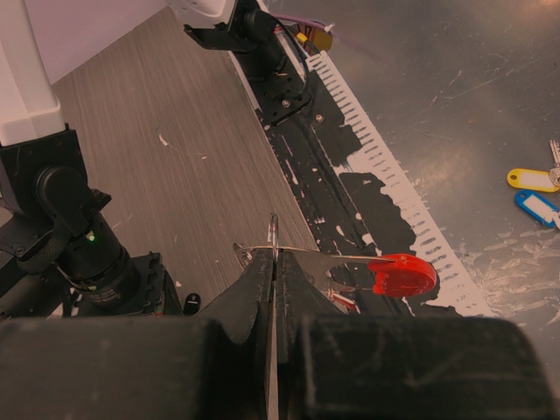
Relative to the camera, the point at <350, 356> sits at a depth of 3 cm.
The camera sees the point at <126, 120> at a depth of 64 cm.
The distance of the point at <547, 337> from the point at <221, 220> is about 38 cm.
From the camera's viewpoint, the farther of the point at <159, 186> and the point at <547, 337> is the point at <159, 186>.
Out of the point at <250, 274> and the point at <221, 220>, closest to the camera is the point at <250, 274>.
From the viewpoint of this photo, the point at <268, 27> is 46 cm away.
